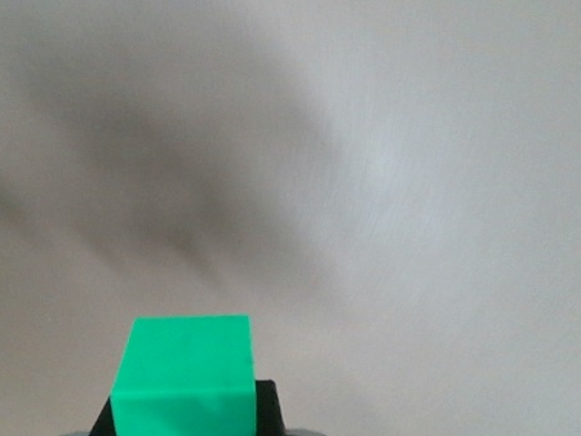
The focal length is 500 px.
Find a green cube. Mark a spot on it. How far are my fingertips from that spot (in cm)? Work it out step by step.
Where the fingertips would meet: pixel (194, 406), depth: about 16.4 cm
Green cube: pixel (186, 408), depth: about 12.4 cm
Forward = object depth - fingertip depth = 12.4 - 16.4 = -4.0 cm
Right of the fingertips: about 0.1 cm
Down from the fingertips: about -1.4 cm
Total distance = sqrt(forward^2 + right^2 + down^2) = sqrt((-4.0)^2 + 0.1^2 + (-1.4)^2) = 4.2 cm
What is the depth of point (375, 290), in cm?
23.5
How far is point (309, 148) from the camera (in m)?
0.224
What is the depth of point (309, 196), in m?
0.229
